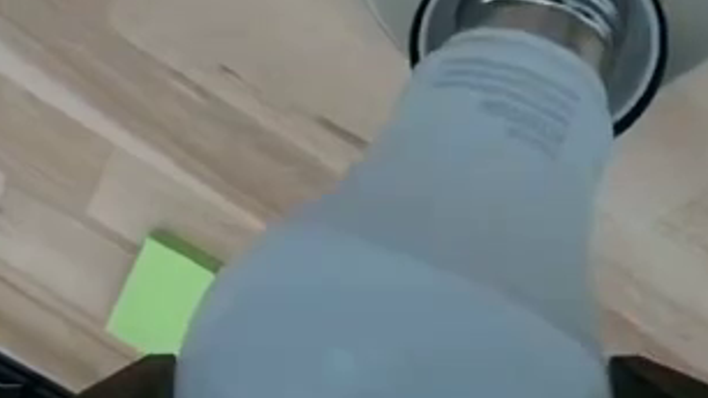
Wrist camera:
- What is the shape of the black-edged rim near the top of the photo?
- Circular
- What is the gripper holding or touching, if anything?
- A white light bulb
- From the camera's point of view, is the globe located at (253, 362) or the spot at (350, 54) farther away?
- It would be the spot at (350, 54).
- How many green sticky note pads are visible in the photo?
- There is one green sticky note pad visible.
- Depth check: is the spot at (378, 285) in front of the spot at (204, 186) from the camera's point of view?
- Yes
